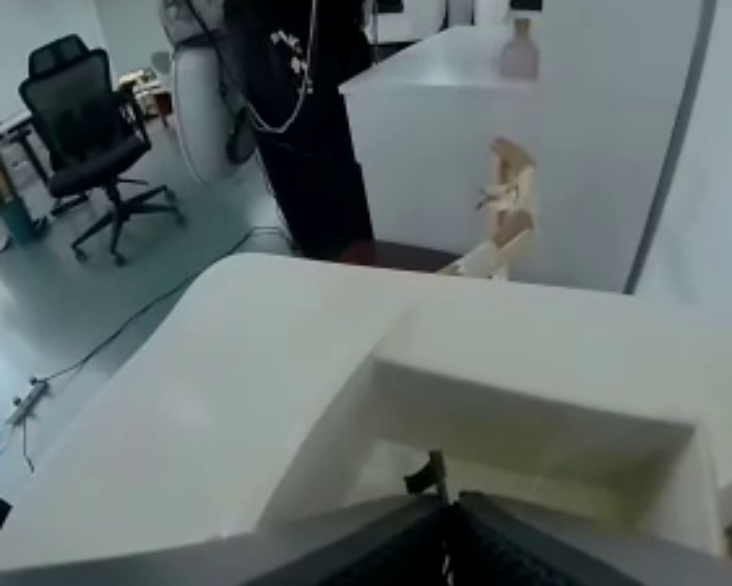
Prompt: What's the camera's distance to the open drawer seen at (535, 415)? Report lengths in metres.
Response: Maybe 0.108 metres.

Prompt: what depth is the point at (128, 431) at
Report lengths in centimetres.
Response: The camera is 22.1 centimetres from the point at (128, 431).

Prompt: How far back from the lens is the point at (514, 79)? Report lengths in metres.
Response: Close to 0.655 metres.

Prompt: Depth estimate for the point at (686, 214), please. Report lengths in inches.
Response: Around 20.2 inches.

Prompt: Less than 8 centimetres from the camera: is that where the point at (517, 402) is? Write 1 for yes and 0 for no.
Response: 0

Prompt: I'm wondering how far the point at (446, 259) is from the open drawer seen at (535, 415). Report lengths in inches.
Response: ~31.7 inches

